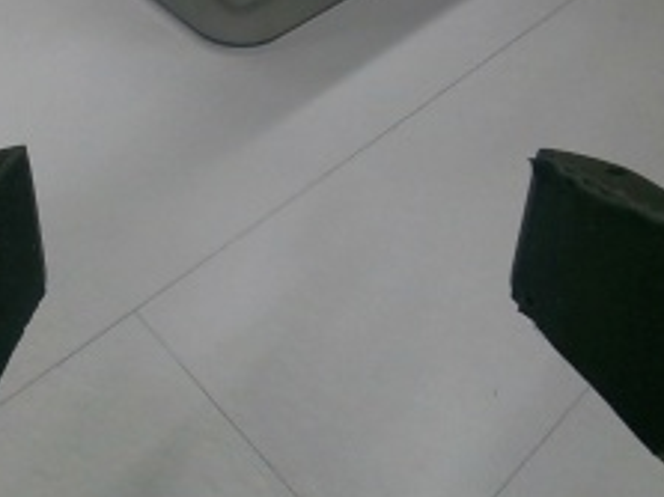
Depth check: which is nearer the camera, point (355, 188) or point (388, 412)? point (388, 412)
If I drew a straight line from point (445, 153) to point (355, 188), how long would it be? 0.034 meters
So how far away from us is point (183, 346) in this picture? 0.165 meters
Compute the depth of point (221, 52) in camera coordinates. 0.227 meters
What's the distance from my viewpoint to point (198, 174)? 0.196 meters
